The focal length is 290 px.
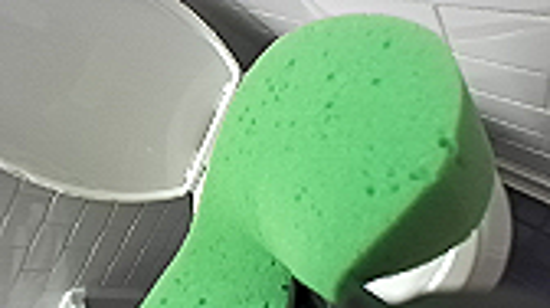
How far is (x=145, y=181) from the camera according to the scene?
0.53 meters

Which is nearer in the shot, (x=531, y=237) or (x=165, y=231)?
(x=531, y=237)

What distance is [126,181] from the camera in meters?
0.51

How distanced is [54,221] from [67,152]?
1.340 feet

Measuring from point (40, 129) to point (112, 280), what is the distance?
0.65 metres

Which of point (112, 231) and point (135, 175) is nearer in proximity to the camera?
point (135, 175)

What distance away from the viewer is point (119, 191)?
504 millimetres

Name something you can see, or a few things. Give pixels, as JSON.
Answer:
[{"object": "sponge", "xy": [351, 165]}, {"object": "raised lid", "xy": [99, 90]}]

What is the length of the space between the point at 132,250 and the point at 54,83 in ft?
2.10

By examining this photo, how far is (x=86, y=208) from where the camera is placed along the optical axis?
31.29 inches

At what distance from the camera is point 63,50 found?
0.43 metres

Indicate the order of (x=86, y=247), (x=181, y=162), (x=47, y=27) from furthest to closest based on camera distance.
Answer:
(x=86, y=247)
(x=181, y=162)
(x=47, y=27)

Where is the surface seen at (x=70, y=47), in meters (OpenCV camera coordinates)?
(-0.302, -0.167, 0.436)

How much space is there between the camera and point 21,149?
42.8cm

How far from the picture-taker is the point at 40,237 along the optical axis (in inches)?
29.09

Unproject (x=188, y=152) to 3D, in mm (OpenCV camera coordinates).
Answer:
(-159, -9, 575)

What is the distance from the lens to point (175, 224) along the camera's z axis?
1000mm

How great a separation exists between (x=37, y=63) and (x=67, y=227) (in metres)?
0.52
